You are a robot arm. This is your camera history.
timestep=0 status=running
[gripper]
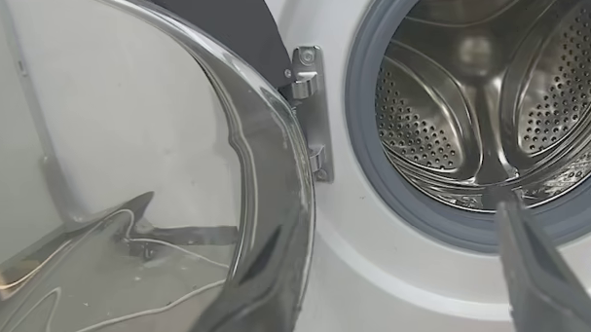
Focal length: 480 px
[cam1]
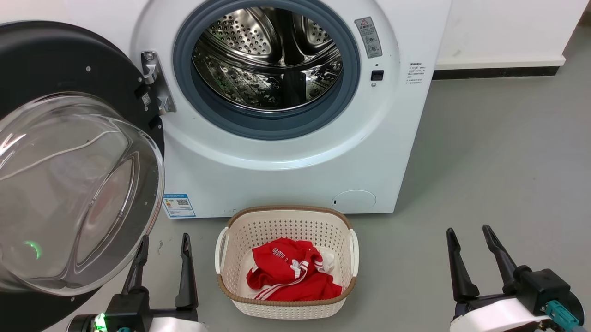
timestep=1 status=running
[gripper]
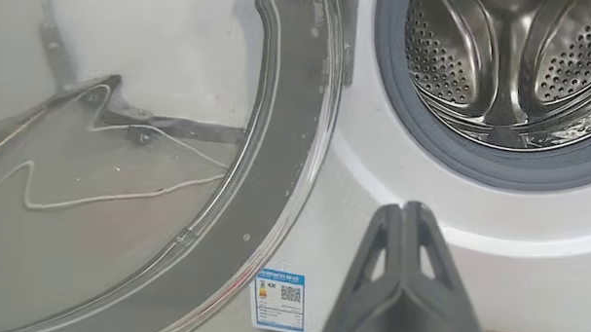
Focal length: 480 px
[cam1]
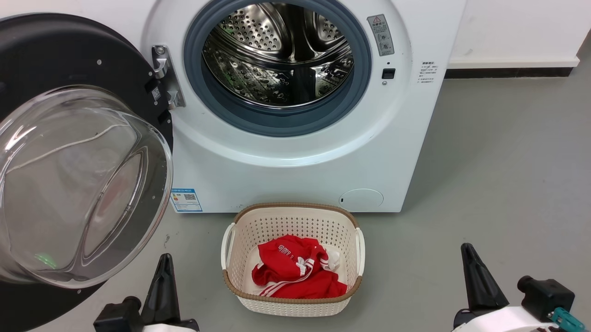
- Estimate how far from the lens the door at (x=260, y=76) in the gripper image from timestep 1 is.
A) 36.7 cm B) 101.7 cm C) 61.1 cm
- A
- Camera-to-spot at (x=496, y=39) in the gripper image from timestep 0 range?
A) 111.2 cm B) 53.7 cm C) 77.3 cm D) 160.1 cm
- C
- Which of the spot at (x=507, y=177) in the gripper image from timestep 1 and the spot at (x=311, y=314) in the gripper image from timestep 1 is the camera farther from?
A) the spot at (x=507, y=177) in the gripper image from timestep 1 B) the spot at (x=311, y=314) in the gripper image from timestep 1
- B
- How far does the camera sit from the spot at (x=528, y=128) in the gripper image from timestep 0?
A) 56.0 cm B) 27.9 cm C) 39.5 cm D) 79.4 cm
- D
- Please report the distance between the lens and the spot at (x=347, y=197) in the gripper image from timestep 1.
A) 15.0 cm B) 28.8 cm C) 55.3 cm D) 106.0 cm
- C
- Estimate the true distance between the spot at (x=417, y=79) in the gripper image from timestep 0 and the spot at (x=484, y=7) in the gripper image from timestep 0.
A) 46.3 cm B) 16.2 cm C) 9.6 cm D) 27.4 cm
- B
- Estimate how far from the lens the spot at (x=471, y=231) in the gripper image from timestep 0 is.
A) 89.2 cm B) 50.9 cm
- B
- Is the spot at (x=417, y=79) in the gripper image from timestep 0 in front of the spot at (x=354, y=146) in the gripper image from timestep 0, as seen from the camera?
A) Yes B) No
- B
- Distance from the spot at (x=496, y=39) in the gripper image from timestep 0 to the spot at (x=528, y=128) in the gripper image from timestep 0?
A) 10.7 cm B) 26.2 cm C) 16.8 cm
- C
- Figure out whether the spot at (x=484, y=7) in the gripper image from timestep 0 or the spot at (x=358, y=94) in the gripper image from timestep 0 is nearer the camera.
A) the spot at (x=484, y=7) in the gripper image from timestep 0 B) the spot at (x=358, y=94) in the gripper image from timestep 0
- B
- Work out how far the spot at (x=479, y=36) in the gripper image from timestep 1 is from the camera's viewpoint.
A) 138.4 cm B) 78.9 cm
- B
